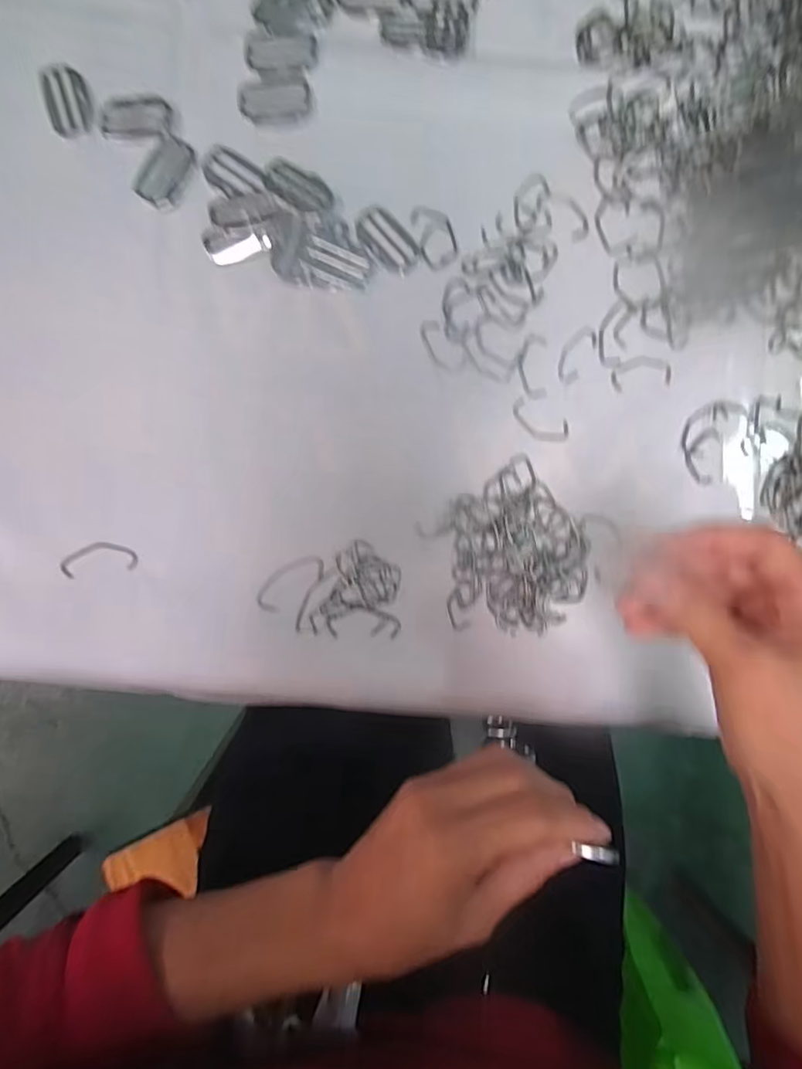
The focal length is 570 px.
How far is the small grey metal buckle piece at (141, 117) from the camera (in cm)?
36.0
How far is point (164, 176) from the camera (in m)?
0.355
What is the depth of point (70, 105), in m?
0.357
